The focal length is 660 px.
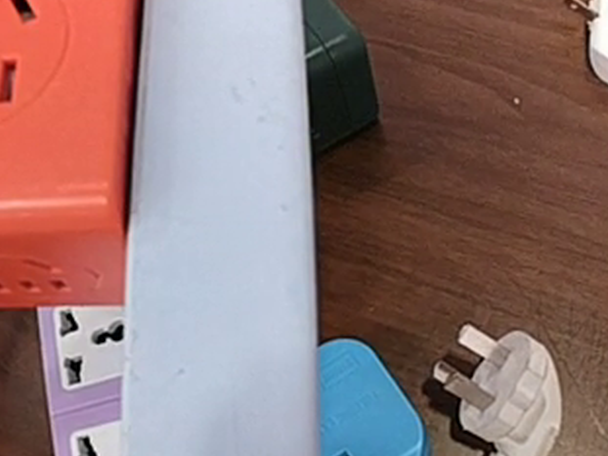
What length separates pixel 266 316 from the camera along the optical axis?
89mm

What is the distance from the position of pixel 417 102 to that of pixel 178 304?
21.0 cm

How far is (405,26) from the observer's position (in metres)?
0.29

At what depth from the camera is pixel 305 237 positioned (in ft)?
0.31

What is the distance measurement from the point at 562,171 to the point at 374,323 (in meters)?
0.10

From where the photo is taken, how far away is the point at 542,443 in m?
0.19

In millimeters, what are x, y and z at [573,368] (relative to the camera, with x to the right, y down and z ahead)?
(98, 48, 222)

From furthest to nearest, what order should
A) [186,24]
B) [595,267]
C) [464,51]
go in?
[464,51]
[595,267]
[186,24]

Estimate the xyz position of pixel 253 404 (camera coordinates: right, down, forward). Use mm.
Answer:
(-6, 23, 85)

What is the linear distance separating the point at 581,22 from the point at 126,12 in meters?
0.25

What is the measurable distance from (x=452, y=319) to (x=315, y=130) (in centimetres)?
8.8

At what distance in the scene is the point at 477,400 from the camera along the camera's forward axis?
0.19 metres

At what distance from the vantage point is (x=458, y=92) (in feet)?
0.90

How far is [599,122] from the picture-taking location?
0.26 metres

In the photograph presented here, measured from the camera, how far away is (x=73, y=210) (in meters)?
0.09

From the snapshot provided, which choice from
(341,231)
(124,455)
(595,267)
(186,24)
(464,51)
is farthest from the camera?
(464,51)

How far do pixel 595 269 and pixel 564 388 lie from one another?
0.153 feet

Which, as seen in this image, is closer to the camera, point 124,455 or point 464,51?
point 124,455

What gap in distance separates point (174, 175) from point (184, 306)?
19 mm

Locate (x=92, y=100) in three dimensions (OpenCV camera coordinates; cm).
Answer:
(-2.9, -1.8, 8.9)

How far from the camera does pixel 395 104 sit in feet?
0.91

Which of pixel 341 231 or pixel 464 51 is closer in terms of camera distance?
pixel 341 231
